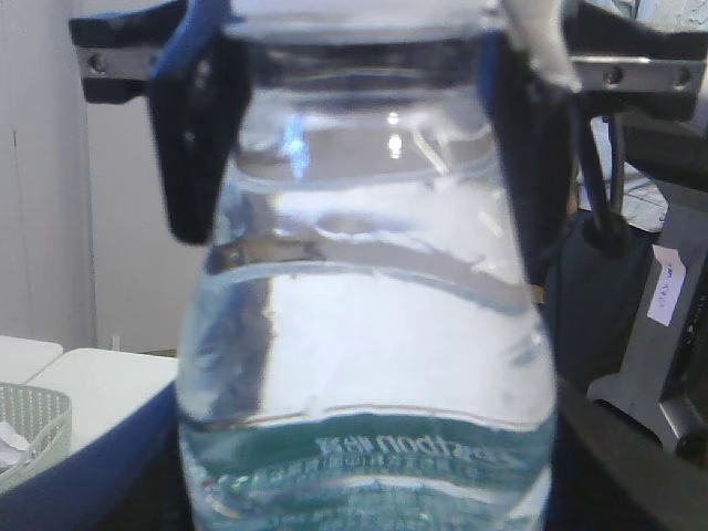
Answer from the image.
what is distance between the surface at (43, 513) and the surface at (510, 464)
(in m) Format: JSON

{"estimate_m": 0.06}

what is distance between the surface at (649, 399) and the surface at (94, 342)
(in m) Format: JSON

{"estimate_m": 1.80}

what is distance between the surface at (144, 274) and the surface at (139, 183)
(in m) Format: JSON

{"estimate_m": 0.32}

How far away from the viewer does the surface at (43, 513) sit? (in m) Format: JSON

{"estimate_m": 0.06}

Which is farther from the spot the photo was taken from, the surface at (510, 464) or the surface at (94, 342)? Format: JSON

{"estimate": "surface at (94, 342)"}

I want the depth gap: how far behind the surface at (21, 269) is the surface at (139, 183)? (in m) Format: JSON

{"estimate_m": 0.33}

Quick one: depth of the surface at (649, 399)? (in m) Format: JSON

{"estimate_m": 0.46}

